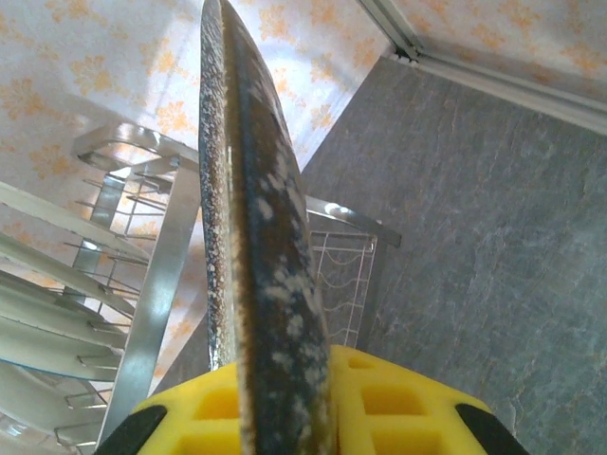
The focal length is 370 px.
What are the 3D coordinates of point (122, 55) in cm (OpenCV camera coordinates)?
(-25.8, -23.6, 51.4)

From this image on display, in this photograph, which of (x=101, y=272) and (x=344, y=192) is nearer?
(x=101, y=272)

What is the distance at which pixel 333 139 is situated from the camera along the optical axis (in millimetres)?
741

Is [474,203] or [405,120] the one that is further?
[405,120]

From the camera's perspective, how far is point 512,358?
16.97 inches

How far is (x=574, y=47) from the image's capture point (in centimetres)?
43.9

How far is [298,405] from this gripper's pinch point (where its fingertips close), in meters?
0.041

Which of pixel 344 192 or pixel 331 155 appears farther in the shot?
pixel 331 155

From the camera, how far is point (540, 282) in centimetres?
43.5

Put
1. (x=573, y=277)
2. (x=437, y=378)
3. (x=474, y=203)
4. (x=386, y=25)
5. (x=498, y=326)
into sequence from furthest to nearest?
(x=386, y=25) → (x=474, y=203) → (x=437, y=378) → (x=498, y=326) → (x=573, y=277)

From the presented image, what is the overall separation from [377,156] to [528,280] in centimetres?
31.5

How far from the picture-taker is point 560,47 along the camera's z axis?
17.95 inches

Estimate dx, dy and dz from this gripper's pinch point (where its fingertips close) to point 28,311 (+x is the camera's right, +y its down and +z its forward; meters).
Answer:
(-0.220, 0.033, 0.196)

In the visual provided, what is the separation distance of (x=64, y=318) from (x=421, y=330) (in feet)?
1.382

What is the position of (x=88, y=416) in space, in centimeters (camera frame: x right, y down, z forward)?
(-18.7, 16.5, 31.5)

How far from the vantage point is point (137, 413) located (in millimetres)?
62

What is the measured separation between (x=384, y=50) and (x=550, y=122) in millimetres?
361

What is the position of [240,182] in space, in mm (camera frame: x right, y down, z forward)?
(-12, -7, 64)

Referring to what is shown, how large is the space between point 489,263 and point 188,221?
14.85 inches

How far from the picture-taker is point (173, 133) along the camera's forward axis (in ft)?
1.997

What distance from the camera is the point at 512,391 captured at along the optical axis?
422 mm

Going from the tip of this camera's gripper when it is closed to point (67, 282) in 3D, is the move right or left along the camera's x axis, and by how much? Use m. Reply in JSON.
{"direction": "left", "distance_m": 0.186}

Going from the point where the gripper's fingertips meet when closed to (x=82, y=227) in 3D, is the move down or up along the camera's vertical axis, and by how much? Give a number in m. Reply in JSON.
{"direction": "up", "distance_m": 0.032}

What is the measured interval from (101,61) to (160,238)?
337 millimetres

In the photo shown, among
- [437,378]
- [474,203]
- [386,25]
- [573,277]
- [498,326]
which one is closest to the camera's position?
[573,277]

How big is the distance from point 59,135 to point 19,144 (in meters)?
0.050

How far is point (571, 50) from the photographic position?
448mm
